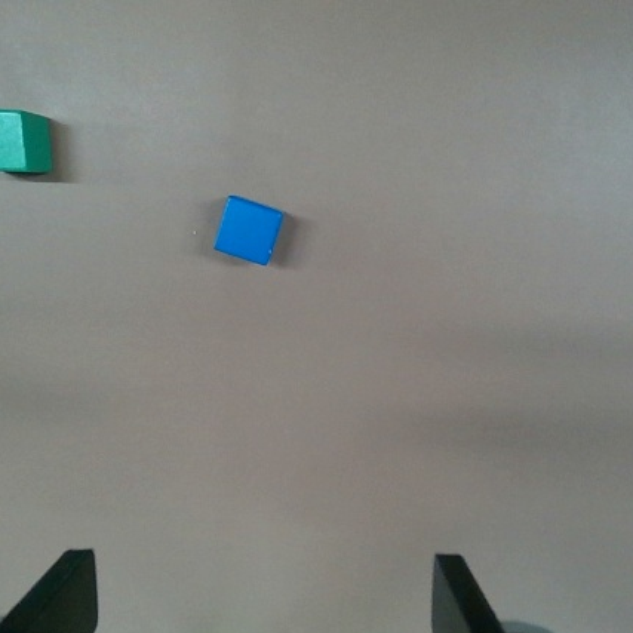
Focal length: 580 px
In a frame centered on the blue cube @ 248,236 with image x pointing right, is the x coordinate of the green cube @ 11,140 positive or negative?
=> negative
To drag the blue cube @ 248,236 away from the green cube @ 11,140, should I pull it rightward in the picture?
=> yes
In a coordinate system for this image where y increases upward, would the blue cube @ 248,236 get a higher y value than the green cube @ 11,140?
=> no
